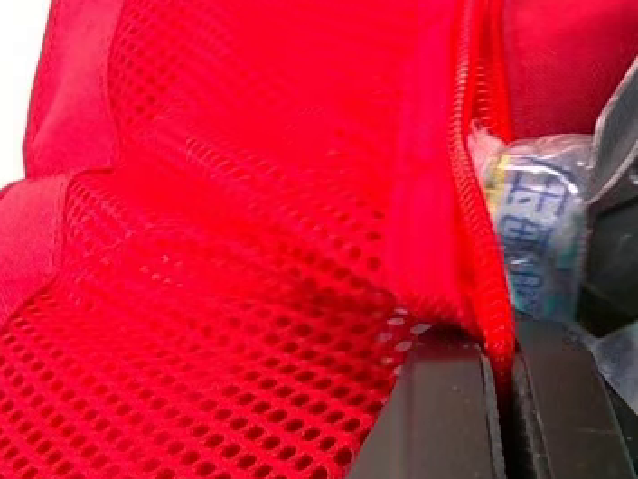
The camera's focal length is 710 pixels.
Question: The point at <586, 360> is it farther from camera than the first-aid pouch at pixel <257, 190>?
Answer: no

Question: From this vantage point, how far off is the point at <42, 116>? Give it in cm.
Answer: 19.9 cm from the camera.

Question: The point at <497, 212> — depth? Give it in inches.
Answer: Around 3.7 in.

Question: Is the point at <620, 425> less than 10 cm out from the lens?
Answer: yes

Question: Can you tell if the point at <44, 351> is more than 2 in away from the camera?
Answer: yes

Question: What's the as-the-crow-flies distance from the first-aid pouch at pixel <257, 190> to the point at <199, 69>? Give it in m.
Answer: I get 0.046 m.

